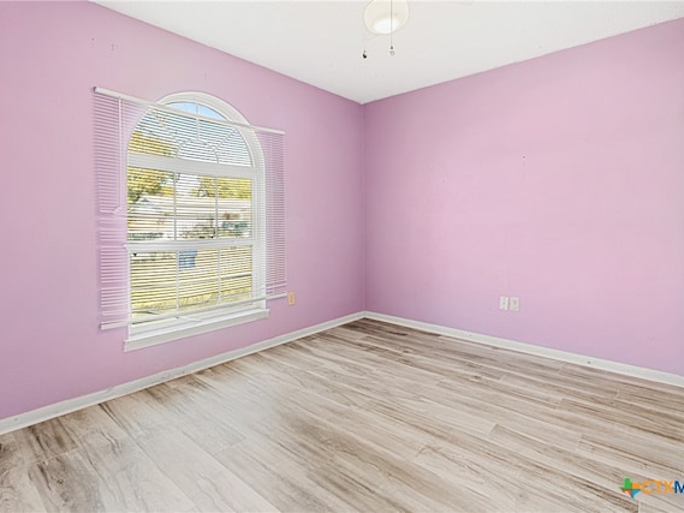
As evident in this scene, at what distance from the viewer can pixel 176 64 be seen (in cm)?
270

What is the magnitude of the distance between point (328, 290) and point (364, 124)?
1933 mm

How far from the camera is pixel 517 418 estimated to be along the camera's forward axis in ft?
7.16

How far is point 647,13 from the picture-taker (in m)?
2.45

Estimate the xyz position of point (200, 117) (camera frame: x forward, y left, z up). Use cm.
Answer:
(283, 107, 105)

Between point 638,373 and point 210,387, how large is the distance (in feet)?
10.0

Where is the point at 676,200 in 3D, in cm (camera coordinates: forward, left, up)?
(257, -225, 38)

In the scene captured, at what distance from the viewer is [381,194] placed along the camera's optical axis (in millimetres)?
4208

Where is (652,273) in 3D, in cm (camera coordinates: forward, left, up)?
(269, -219, -12)

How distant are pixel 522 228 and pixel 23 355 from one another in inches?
142

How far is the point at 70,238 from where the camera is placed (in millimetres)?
2236

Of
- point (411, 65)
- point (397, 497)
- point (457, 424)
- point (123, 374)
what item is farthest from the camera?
point (411, 65)

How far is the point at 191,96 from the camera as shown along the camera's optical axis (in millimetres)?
2835

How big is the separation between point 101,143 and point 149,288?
39.3 inches

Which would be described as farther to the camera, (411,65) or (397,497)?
(411,65)

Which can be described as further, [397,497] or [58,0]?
[58,0]

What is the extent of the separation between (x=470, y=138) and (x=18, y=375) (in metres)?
3.73

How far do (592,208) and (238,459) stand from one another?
2952 mm

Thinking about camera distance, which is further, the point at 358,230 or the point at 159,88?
the point at 358,230

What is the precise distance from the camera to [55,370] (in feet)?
7.23

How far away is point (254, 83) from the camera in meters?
3.20

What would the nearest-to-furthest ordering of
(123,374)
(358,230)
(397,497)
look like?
(397,497)
(123,374)
(358,230)

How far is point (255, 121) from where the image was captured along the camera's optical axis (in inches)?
127
